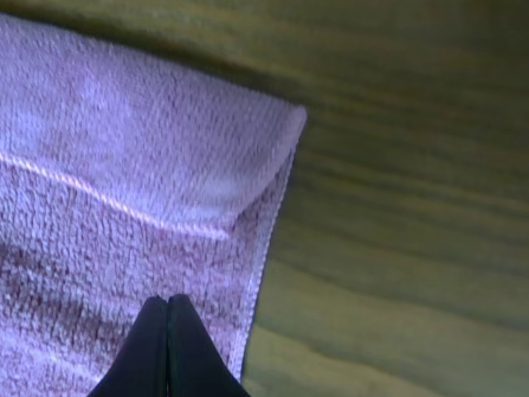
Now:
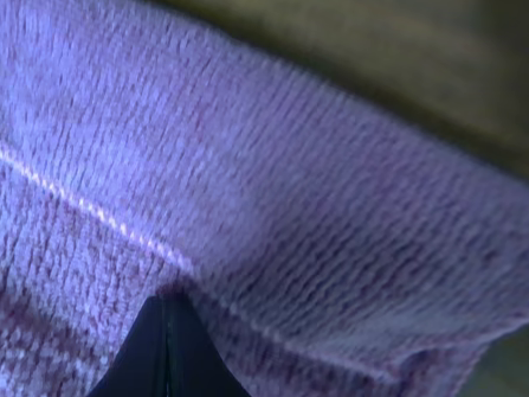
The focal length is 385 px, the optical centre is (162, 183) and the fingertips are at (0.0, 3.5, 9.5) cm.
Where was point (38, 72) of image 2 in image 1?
out of view
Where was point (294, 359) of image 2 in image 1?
[171, 239]
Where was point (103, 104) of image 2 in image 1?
[12, 90]
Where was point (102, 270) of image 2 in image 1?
[38, 205]
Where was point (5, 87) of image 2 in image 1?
out of view
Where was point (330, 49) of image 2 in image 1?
[148, 29]
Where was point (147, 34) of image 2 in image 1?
[30, 41]
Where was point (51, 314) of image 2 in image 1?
[7, 243]
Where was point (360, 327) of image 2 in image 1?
[193, 199]
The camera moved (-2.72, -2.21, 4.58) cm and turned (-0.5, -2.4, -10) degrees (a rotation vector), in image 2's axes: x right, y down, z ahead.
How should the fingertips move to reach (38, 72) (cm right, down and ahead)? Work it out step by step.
In image 1: out of view, so can't triangulate
Depth ≈ 9.4 cm
Right of the camera = (x - centre x) × depth / focal length = (38 - 162) × 9.4 / 385 = -3.0 cm
Down from the camera = (y - centre y) × depth / focal length = (72 - 183) × 9.4 / 385 = -2.7 cm
From the fingertips = (right, down, depth) - fingertips = (-3.0, -2.7, 9.4) - (0.0, 3.5, 9.5) = (-3.0, -6.2, -0.1) cm
Between the fingers? no
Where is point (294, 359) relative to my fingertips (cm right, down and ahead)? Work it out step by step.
In image 1: (171, 239)
Lens distortion: small
Corrected for the turn = (171, 239) rotated by (0.5, 2.4, 10) degrees = (177, 238)
Parallax in y = 238 - 359 = -121 px
Pixels from centre = 238 - 183 = 55 px
Depth = (focal length × move down - pixels from centre × move ahead) / parallax = (385 × (-2.21) - 55 × 4.58) / (-121) = (-850.85 - 251.9) / (-121) = -1102.75 / (-121) = 9.1 cm
Right of the camera = (x - centre x) × depth / focal length = (294 - 162) × 9.1 / 385 = 3.1 cm
Down from the camera = (y - centre y) × depth / focal length = (359 - 183) × 9.1 / 385 = 4.2 cm
From the fingertips = (right, down, depth) - fingertips = (3.1, 4.2, 9.1) - (0.0, 3.5, 9.5) = (3.1, 0.7, -0.4) cm
Between the fingers? maybe
